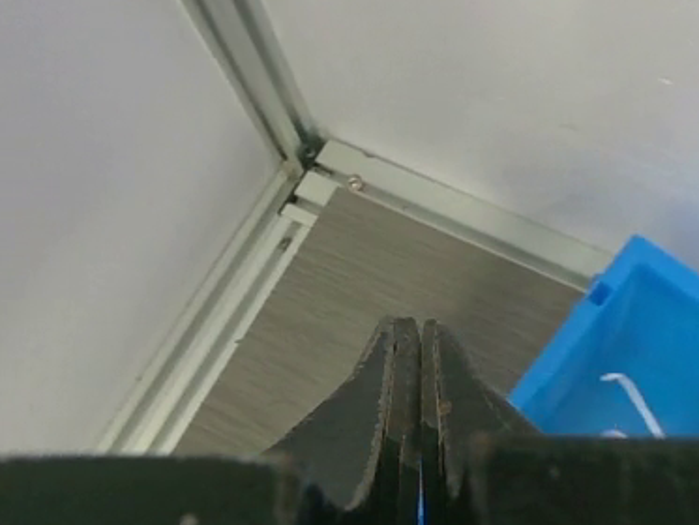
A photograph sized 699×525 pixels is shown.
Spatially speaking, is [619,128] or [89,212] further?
[89,212]

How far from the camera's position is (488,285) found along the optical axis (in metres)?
0.465

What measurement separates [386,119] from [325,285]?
11.6cm

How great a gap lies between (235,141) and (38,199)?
0.154 m

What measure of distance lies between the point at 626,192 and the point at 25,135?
31.2cm

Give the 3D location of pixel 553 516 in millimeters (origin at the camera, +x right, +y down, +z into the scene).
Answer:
(9, 11, 32)

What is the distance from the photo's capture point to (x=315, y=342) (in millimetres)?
475

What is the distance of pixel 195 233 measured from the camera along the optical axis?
51.7 centimetres

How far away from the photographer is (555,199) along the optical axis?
0.452m

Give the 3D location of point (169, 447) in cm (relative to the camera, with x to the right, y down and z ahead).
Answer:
(-10.9, 11.3, 47.1)

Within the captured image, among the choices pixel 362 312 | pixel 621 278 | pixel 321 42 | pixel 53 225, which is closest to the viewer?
pixel 621 278

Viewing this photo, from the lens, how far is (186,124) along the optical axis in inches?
18.10

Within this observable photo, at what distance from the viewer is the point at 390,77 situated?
43.2 cm

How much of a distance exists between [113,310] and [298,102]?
18.4cm

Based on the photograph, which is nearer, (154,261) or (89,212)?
(89,212)

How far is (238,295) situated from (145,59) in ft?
0.575

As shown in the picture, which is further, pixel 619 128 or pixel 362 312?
pixel 362 312

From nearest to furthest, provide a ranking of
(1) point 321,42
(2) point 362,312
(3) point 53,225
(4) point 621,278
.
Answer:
(4) point 621,278
(3) point 53,225
(1) point 321,42
(2) point 362,312

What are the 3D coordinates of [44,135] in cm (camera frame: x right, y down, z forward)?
(-14.7, -6.2, 37.3)

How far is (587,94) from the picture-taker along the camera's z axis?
344 millimetres

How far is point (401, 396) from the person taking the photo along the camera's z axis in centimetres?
10.0

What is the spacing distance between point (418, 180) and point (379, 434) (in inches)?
17.58

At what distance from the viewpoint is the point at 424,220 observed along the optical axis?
49.4cm
